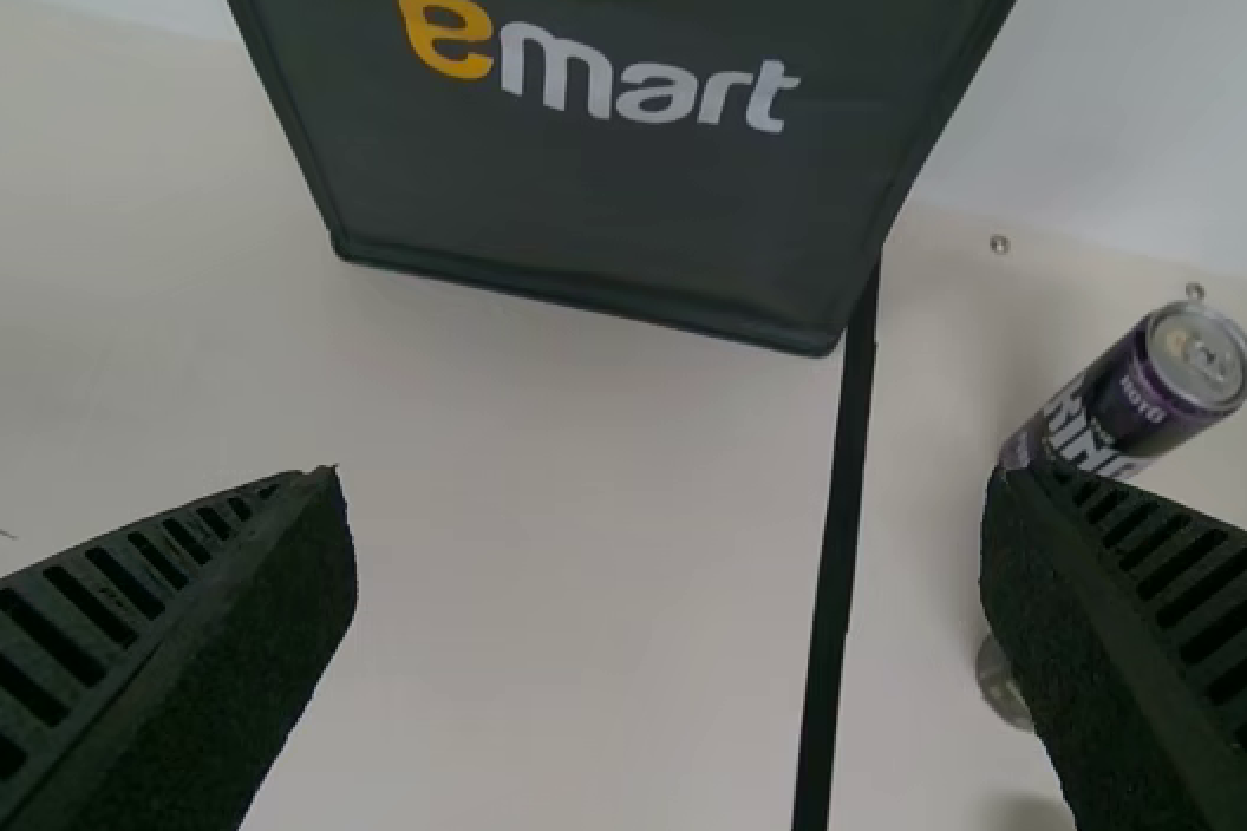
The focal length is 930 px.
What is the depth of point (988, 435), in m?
0.550
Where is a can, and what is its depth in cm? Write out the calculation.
Position in the image: (1182, 371)
Edge pixels: (1093, 364), (1168, 452)
Apparent size = sqrt((1168 - 1093)^2 + (452 - 364)^2) = 116 px
True size ≈ 5.3 cm
Depth = focal length * true size / apparent size = 930 * 5.3 / 116 = 42.5 cm
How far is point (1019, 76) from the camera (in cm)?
51.7
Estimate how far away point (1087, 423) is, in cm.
45.1
